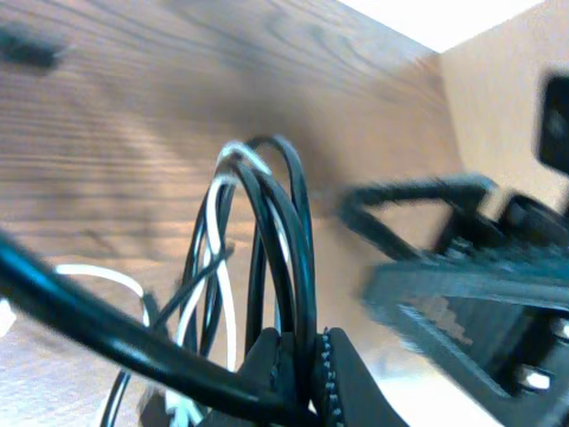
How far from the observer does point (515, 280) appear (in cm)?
11.4

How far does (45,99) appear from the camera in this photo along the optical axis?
28.8 cm

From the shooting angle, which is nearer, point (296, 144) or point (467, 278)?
point (467, 278)

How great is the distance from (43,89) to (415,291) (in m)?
0.297

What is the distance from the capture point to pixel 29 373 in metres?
0.252

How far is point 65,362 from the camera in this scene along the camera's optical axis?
0.267 m

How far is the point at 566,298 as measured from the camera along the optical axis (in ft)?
0.354

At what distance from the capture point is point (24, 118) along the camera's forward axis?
276 mm

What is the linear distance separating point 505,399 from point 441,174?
2.315ft

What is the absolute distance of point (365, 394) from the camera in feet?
0.206

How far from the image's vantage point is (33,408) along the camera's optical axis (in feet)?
0.821

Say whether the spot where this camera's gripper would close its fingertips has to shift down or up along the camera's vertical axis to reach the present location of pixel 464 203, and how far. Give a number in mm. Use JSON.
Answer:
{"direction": "up", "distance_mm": 39}

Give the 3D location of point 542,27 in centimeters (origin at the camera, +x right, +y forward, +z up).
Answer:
(50.6, 72.2, 36.4)

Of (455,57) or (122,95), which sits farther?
(455,57)

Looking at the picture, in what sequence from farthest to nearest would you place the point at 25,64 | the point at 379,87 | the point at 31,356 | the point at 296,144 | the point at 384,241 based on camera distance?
the point at 379,87
the point at 296,144
the point at 25,64
the point at 31,356
the point at 384,241

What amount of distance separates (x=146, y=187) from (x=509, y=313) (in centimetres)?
28.7

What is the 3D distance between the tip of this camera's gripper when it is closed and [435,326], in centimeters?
5.4

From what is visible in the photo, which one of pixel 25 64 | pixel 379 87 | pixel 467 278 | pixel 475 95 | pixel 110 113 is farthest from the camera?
pixel 475 95

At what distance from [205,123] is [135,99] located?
0.069 m

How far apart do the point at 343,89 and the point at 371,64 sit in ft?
0.392

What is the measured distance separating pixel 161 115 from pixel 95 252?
0.134m

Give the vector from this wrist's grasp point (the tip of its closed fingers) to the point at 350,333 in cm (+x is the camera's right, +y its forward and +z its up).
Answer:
(7.8, 38.2, -11.6)

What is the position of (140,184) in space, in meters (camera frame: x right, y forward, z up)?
(-0.119, 0.325, 0.024)

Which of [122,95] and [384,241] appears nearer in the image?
[384,241]

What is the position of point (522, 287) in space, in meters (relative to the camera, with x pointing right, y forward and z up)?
(0.072, 0.112, -0.022)

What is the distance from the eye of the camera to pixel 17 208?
26.4 cm

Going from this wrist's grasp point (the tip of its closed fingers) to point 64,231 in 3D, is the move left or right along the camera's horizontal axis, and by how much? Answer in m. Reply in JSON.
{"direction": "left", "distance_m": 0.160}
